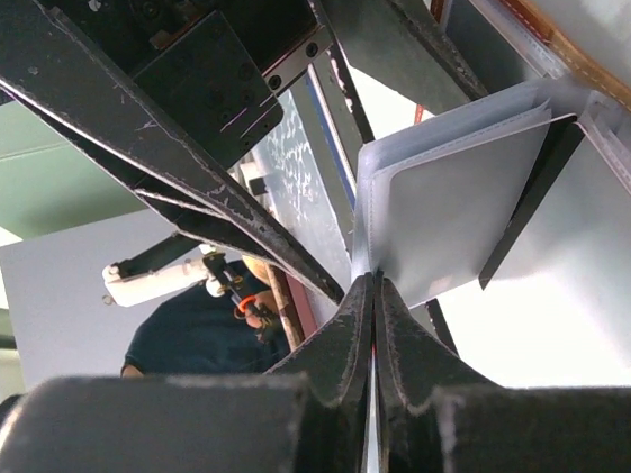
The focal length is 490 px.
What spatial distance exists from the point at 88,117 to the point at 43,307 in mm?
2104

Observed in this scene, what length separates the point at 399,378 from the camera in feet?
0.244

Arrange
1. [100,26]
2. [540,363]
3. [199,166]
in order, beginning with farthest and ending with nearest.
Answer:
[540,363] → [100,26] → [199,166]

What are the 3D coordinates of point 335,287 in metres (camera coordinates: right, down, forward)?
(0.006, 0.015, 0.144)

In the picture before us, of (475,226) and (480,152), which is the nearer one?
(480,152)

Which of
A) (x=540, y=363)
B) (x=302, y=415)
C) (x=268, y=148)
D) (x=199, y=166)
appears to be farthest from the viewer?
(x=268, y=148)

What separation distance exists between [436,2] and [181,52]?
0.296 feet

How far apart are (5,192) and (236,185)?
1940 millimetres

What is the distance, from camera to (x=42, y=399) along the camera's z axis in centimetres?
3.6

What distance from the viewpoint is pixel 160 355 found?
1.183 metres

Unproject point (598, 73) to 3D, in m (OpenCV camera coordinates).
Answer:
(0.069, -0.040, 0.110)

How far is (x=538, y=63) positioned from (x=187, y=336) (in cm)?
116.9

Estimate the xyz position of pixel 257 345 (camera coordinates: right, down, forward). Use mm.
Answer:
(-132, 255, 1165)

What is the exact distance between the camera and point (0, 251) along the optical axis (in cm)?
203.6

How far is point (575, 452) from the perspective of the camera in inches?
1.13

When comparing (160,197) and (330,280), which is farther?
(160,197)

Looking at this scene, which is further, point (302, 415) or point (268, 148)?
point (268, 148)

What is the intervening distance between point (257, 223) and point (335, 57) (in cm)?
20.3

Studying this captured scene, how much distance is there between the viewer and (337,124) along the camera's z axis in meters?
0.336

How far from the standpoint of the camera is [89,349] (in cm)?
192.4

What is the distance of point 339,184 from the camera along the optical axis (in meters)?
0.367

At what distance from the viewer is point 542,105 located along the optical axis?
107 mm

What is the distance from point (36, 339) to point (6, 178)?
625mm
